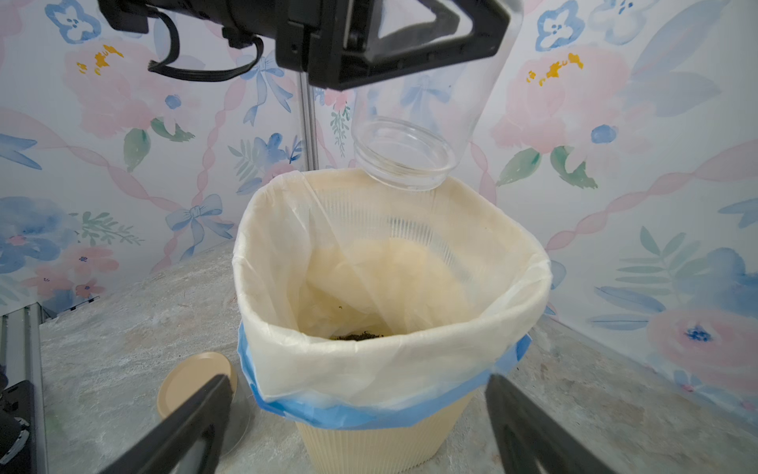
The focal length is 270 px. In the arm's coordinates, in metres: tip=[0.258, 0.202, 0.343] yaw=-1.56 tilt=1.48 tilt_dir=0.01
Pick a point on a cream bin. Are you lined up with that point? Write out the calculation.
Cream bin: pixel (370, 443)
Spot straight below the gripper: below the image
Error right in the image ≈ 0.012 m
Error up in the image ≈ 0.063 m
Image right, in the arm's axes = (cos(yaw), sin(yaw)) = (cos(-1.56), sin(-1.56)) = (0.011, -1.000)
Image up, in the arm's axes = (-sin(yaw), cos(yaw)) = (1.000, 0.011)
Move = error right * image right + error up * image up = 0.012 * (0.011, -1.000) + 0.063 * (1.000, 0.011) = (0.063, -0.011) m
New position = tip + move = (0.258, 0.202) + (0.063, -0.011) = (0.321, 0.191) m
Length of the move = sqrt(0.063^2 + (-0.011)^2) = 0.064 m
Lined up (within 0.02 m)? 0.064 >= 0.02, so no
